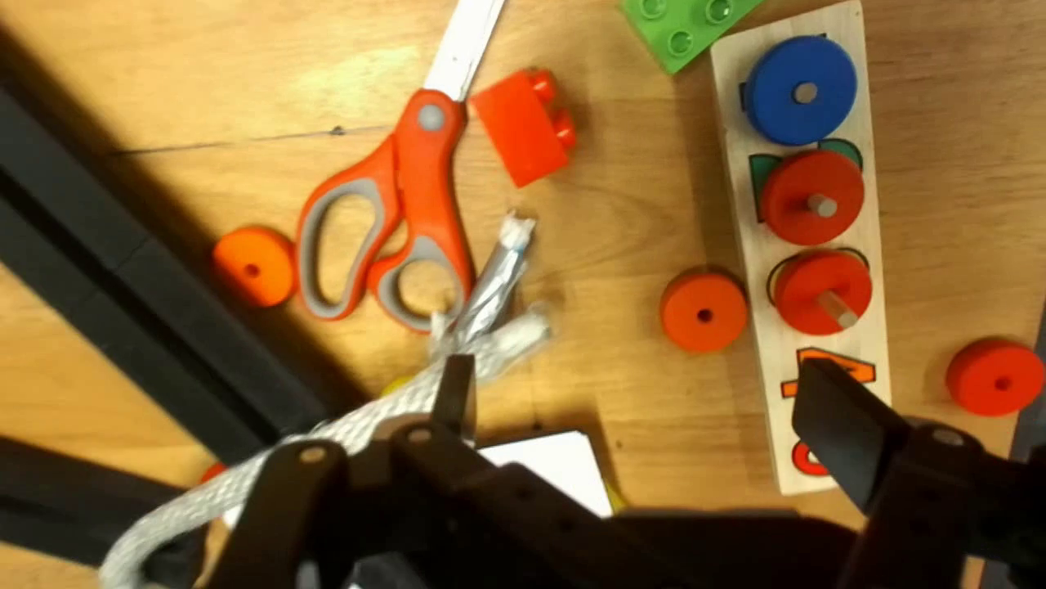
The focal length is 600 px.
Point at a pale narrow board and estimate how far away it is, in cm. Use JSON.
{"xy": [757, 39], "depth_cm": 22.3}
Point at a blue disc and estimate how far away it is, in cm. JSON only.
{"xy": [801, 88], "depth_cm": 21.6}
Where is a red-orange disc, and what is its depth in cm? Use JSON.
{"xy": [819, 173], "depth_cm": 22.9}
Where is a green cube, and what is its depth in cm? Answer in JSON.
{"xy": [681, 25], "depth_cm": 21.5}
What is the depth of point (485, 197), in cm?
26.1
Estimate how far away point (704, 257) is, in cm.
26.5
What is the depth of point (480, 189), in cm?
25.9
